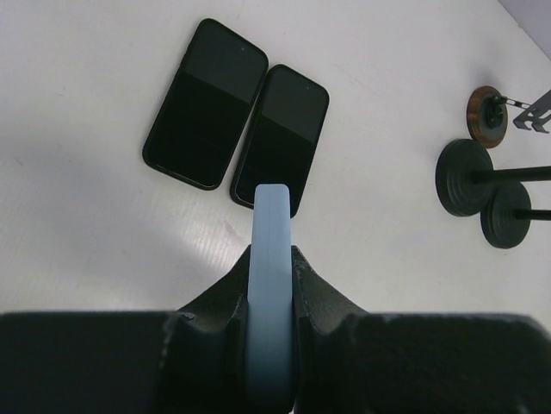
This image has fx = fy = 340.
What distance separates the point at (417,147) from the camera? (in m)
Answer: 0.447 metres.
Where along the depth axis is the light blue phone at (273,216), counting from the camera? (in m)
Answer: 0.114 metres.
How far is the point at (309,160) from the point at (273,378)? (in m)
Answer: 0.300 metres.
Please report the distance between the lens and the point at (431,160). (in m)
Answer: 0.460 metres.
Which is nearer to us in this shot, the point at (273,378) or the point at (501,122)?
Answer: The point at (273,378).
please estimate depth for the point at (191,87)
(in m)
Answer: 0.305 metres.
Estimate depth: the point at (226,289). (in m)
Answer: 0.093 metres.
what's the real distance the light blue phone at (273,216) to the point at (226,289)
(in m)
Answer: 0.031 metres.
